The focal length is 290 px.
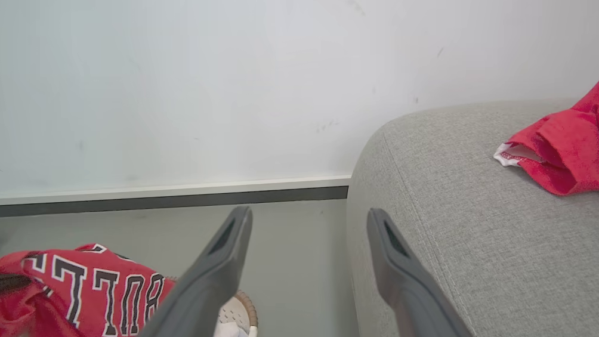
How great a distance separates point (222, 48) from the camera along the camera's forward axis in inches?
22.78

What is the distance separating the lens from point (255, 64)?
59.3 cm

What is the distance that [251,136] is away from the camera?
683 millimetres

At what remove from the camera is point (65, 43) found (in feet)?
1.90

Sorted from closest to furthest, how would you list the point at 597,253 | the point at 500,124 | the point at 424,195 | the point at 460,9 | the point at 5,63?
1. the point at 597,253
2. the point at 424,195
3. the point at 500,124
4. the point at 460,9
5. the point at 5,63

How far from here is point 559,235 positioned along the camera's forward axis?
0.18 meters

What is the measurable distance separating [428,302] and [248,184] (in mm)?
704

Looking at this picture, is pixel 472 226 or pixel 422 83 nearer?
pixel 472 226

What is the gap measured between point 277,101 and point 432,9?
0.34 metres

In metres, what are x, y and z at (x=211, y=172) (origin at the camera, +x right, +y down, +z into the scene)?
(-0.223, 0.011, 0.742)

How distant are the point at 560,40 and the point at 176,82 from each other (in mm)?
762

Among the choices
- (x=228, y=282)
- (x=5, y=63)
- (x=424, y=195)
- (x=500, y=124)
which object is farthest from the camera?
(x=5, y=63)

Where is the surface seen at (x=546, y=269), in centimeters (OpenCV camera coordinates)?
(15.4, 6.2, 16.5)

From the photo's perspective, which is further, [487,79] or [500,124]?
[487,79]

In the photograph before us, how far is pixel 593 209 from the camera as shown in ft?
0.61

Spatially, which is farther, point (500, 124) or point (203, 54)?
point (203, 54)

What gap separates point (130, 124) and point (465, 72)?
72.4cm

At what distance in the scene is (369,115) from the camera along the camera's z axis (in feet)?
2.12

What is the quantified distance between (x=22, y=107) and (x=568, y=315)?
0.94 metres

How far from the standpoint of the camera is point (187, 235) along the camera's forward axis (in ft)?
2.34

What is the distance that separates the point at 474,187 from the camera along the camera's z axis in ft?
0.78

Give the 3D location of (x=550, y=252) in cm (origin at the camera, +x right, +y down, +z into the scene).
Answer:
(16.2, 5.3, 17.3)

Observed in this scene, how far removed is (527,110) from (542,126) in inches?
3.78
